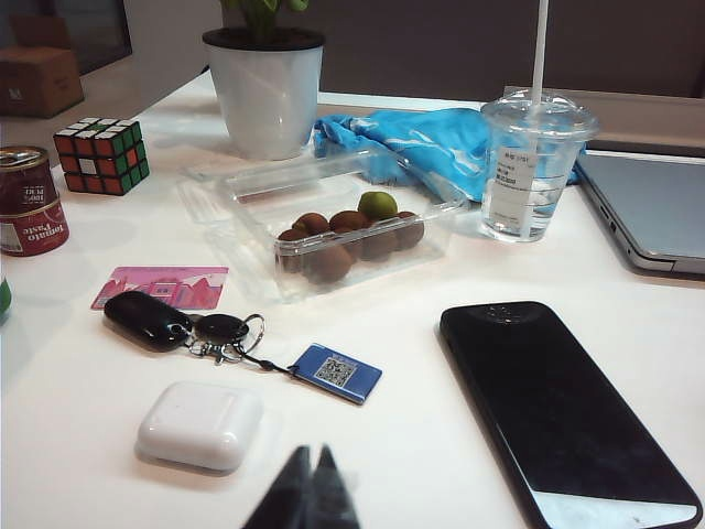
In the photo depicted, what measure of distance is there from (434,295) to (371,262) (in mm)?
53

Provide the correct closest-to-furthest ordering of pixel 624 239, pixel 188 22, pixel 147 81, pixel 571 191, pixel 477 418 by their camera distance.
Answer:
pixel 477 418
pixel 624 239
pixel 571 191
pixel 188 22
pixel 147 81

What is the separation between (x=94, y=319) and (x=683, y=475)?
35.8cm

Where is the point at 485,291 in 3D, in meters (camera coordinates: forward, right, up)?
(0.381, 0.094, -0.020)

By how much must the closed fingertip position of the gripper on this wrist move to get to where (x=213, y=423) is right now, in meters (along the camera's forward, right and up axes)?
(0.147, -0.062, -0.038)

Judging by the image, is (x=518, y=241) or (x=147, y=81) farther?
(x=147, y=81)

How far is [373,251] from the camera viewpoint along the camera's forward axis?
36.7 centimetres

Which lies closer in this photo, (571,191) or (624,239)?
(624,239)

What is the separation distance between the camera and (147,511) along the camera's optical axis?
226 millimetres

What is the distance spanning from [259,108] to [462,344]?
358mm

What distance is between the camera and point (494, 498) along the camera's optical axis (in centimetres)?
23.9

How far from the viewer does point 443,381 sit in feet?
0.984

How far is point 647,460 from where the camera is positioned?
0.813 feet

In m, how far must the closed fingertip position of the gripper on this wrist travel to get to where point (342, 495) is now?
0.157

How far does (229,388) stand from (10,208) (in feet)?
0.803

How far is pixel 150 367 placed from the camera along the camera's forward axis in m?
0.300

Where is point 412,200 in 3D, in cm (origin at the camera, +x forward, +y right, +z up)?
(50.6, 5.1, 6.7)

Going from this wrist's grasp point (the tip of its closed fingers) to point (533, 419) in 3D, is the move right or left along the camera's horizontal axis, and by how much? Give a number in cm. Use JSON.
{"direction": "right", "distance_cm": 10.0}

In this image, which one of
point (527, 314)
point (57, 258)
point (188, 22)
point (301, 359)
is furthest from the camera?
point (188, 22)

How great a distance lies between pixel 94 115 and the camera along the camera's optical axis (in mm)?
2228

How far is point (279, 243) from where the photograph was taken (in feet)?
1.057

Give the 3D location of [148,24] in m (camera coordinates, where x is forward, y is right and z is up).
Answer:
(1.772, -0.753, 0.850)

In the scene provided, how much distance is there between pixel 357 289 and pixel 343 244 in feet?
0.157

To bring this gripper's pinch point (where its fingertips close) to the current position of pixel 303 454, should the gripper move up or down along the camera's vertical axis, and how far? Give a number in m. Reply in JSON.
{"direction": "down", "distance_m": 0.058}

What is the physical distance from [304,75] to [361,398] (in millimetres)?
378

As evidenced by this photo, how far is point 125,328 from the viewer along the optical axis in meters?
0.317
